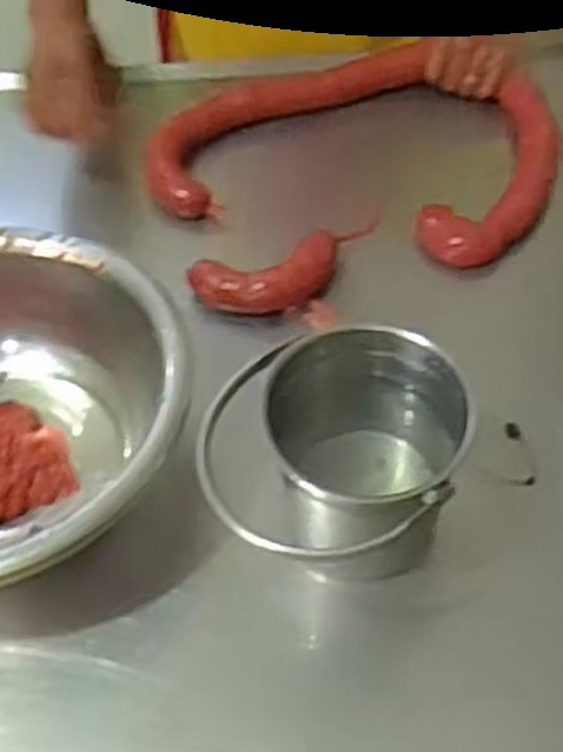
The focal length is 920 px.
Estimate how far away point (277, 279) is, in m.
0.794
